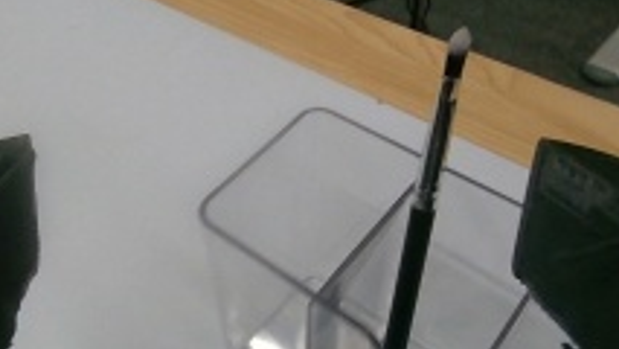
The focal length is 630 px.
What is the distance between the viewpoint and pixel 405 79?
413mm

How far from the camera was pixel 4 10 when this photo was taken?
43.4 centimetres

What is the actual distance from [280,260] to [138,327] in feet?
0.262

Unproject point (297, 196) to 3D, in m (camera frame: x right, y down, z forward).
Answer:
(-0.005, 0.008, 0.224)

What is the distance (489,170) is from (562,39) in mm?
1236

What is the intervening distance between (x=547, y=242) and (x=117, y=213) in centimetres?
25.1

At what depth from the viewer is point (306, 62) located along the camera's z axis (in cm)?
42.6

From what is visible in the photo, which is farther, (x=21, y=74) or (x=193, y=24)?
(x=193, y=24)

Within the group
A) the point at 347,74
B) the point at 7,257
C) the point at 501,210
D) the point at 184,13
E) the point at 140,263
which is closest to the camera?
the point at 7,257

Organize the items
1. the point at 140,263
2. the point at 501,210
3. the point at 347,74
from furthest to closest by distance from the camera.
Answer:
1. the point at 347,74
2. the point at 140,263
3. the point at 501,210

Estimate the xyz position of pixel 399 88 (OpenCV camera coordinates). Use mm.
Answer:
(55, -54, 407)

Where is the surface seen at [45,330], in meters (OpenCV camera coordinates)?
(-0.116, 0.069, 0.266)

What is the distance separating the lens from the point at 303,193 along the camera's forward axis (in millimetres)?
227

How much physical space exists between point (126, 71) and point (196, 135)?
3.07 inches

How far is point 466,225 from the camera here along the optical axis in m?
0.203

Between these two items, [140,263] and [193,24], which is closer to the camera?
[140,263]

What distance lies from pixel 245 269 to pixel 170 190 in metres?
0.149

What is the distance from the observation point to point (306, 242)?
24.2 cm

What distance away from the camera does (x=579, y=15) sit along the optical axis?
1505 mm

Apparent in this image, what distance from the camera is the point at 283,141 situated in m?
0.207

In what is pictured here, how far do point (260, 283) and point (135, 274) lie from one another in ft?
0.407

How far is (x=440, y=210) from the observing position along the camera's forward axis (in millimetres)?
205

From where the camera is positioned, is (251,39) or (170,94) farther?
(251,39)
